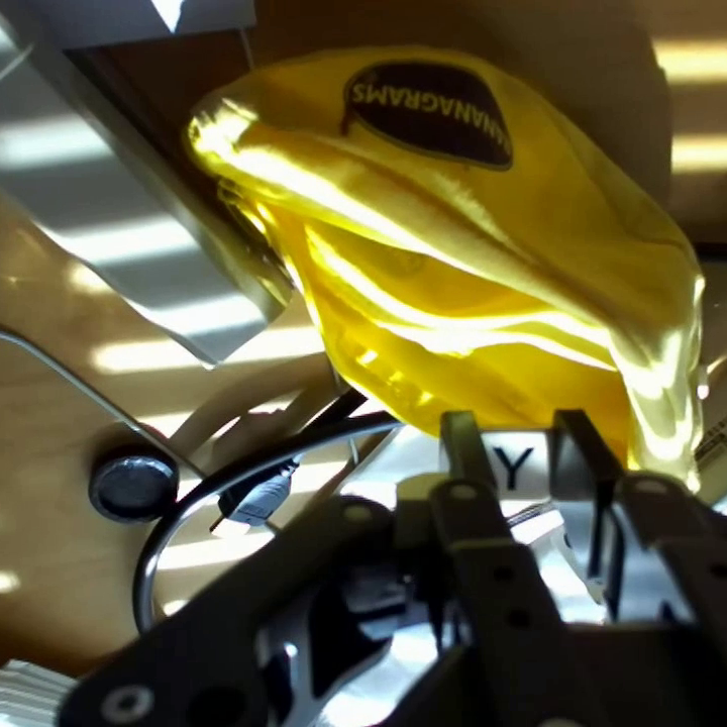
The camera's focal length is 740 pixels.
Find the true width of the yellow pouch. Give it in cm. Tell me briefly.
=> 10.7 centimeters or so.
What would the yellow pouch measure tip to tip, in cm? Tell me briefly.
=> It's 18.5 centimeters long.
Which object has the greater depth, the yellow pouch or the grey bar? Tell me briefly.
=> Farther: the yellow pouch
